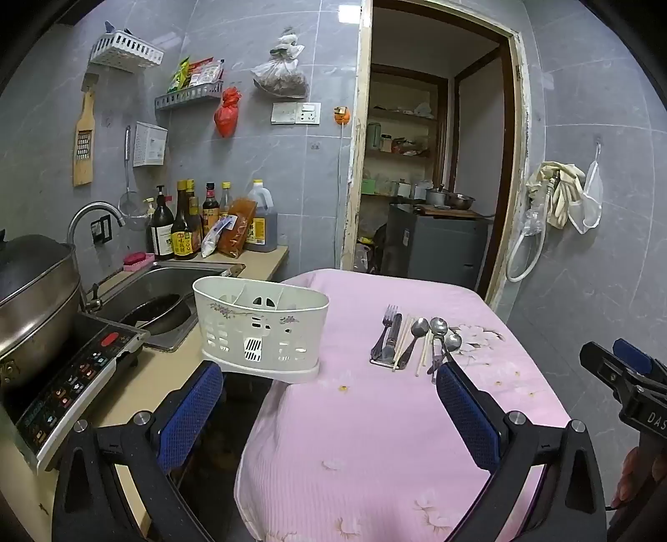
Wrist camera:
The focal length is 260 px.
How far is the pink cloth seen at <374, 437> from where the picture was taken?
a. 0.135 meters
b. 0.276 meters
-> b.
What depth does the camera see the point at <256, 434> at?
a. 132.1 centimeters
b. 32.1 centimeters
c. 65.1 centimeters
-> b.
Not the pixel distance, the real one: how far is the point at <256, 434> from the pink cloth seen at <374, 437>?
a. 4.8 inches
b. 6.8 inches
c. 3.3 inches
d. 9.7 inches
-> b.
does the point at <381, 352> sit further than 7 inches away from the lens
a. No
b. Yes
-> b.
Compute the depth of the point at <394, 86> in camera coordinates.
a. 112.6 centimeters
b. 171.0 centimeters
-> b.
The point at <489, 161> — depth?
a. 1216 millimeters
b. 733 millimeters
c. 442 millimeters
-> a.
